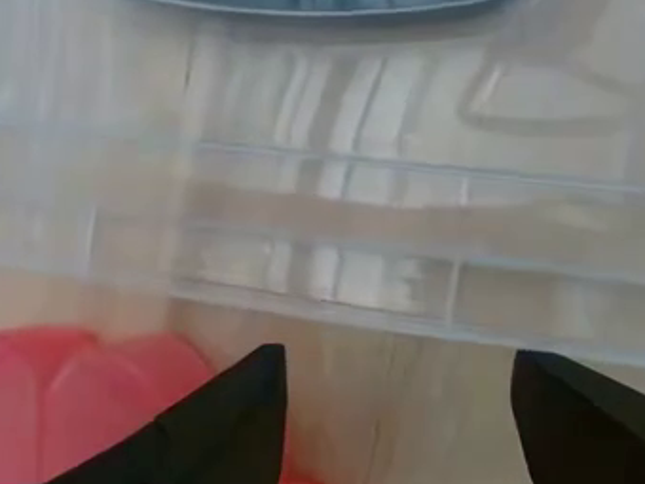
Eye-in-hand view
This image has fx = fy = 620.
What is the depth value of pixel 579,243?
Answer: 12.5 centimetres.
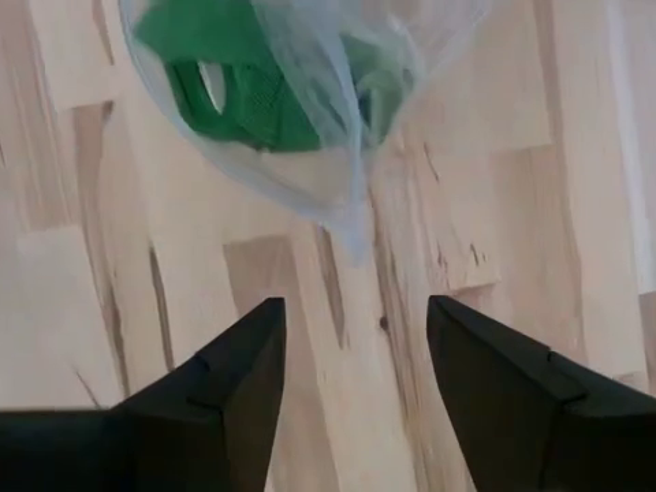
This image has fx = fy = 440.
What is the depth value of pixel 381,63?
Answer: 27.6 centimetres.
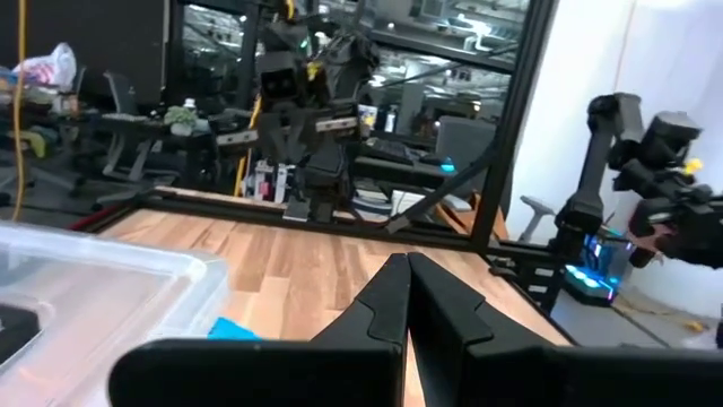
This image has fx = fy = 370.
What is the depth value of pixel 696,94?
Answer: 298.8 centimetres.
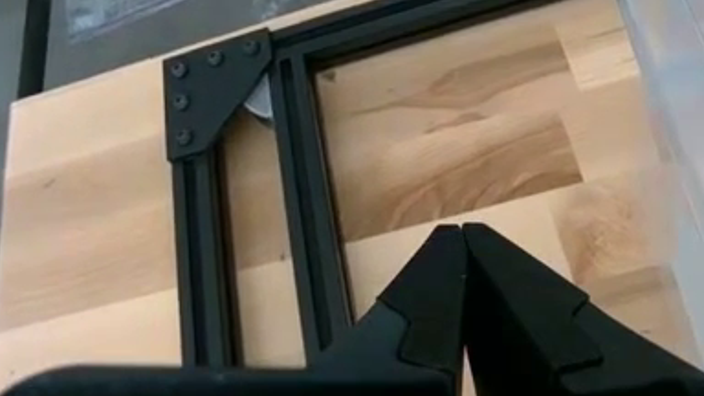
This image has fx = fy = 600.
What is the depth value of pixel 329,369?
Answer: 6.0 centimetres.
